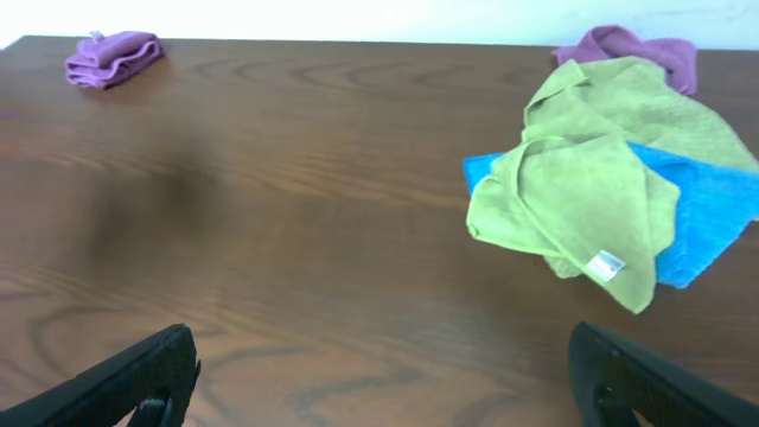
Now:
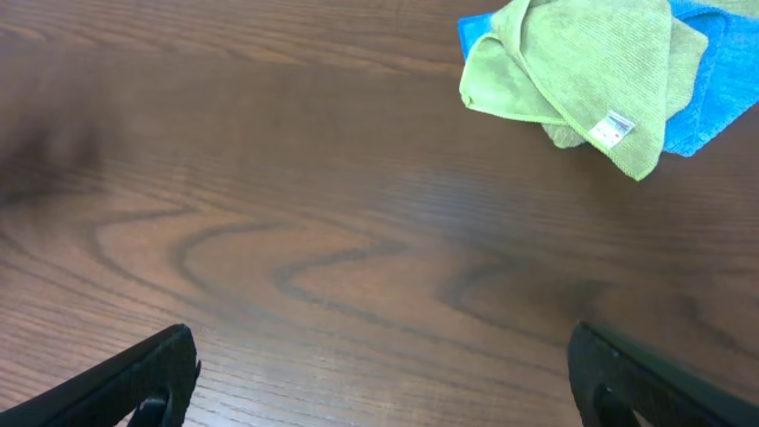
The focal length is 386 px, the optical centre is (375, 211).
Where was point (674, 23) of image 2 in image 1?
[647, 175]
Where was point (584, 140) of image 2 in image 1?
[582, 272]
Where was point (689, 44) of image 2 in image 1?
[664, 192]
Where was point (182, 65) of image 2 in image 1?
[221, 195]
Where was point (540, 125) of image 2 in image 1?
[541, 256]
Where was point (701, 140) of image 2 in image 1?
[691, 273]
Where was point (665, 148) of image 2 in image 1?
[659, 280]
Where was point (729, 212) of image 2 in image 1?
[732, 345]
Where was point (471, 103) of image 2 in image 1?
[477, 234]
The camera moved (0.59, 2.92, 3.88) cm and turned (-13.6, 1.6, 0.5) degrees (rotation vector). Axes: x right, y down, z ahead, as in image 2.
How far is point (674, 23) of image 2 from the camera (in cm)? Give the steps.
Match in image 1: (647, 175)
Lens distortion: small
Without the rotation = (647, 175) rotated by (13.6, -1.6, -0.5) degrees = (644, 78)
Shift in y = 78 − 23 = 55 px
Pixels from centre = 78 − 211 = -133 px
Depth = (focal length × move down − pixels from centre × move ahead) ÷ shift = (386 × 2.92 − (-133) × 3.88) ÷ 55 = (1127.12 − (-516.04)) ÷ 55 = 1643.16 ÷ 55 = 29.9 cm
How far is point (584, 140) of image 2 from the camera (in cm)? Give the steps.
Match in image 1: (582, 272)
Lens distortion: small
Without the rotation = (582, 272) rotated by (13.6, -1.6, -0.5) degrees = (567, 178)
Shift in y = 178 − 140 = 38 px
Pixels from centre = 178 − 211 = -33 px
Depth = (focal length × move down − pixels from centre × move ahead) ÷ shift = (386 × 2.92 − (-33) × 3.88) ÷ 38 = (1127.12 − (-128.04)) ÷ 38 = 1255.16 ÷ 38 = 33.0 cm
